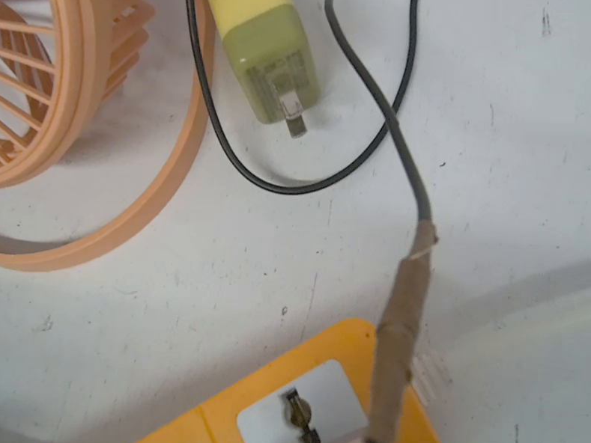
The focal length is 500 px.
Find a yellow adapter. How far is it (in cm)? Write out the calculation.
Position in the image: (255, 15)
Opposite edges: (227, 53), (303, 27)
Size in pixels = sqrt((303 - 227)**2 + (53 - 27)**2) = 80 px
Real size ~ 2.6 cm
Distance = focal length * real size / size in pixels = 500 * 2.6 / 80 = 16.2 cm
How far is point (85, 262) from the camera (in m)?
0.199
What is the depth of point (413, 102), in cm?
19.1
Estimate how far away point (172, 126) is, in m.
0.207
